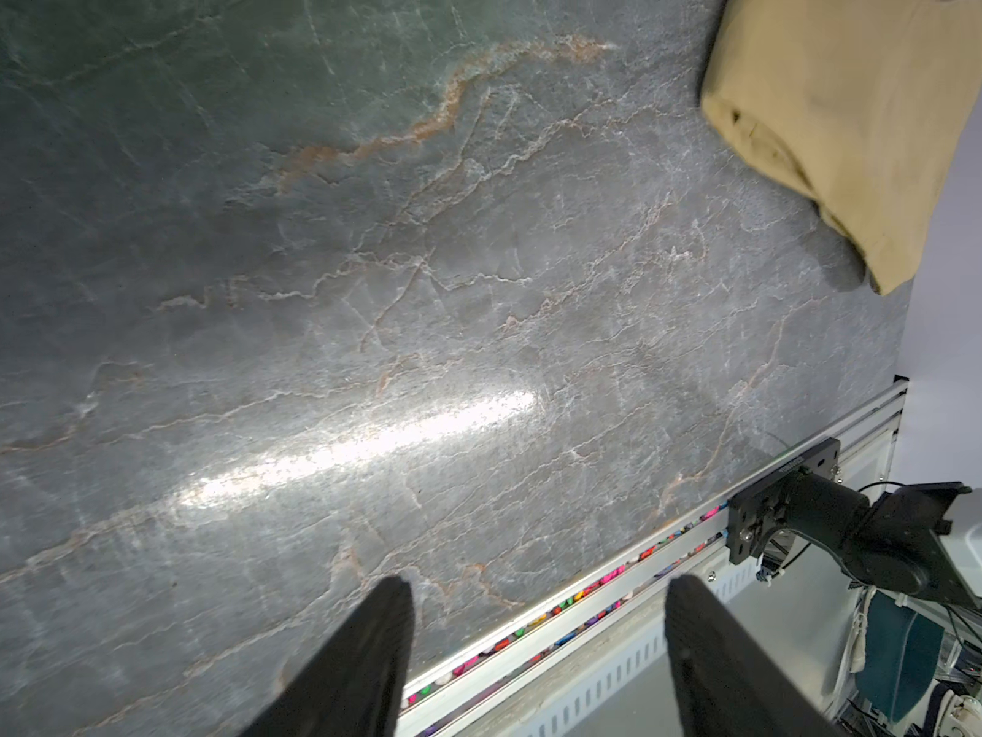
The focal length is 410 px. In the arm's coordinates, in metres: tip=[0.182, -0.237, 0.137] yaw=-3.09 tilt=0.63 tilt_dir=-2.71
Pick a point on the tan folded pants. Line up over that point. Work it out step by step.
Tan folded pants: at (844, 128)
Going straight down, the gripper lands at: (385, 422)
Error right in the image ≈ 0.339 m
Error up in the image ≈ 0.154 m
Image right, in the arm's axes = (cos(yaw), sin(yaw)) = (cos(-3.09), sin(-3.09)) = (-0.999, -0.052)
Image up, in the arm's axes = (-sin(yaw), cos(yaw)) = (0.052, -0.999)
Move = error right × image right + error up × image up = 0.339 × (-0.999, -0.052) + 0.154 × (0.052, -0.999) = (-0.331, -0.171) m
Goal = tip + move = (0.182, -0.237) + (-0.331, -0.171) = (-0.149, -0.408) m
Distance to move = √((-0.331)² + (-0.171)²) = 0.373 m
Lined up to begin with (within 0.02 m)? 0.373 ≥ 0.02, so no
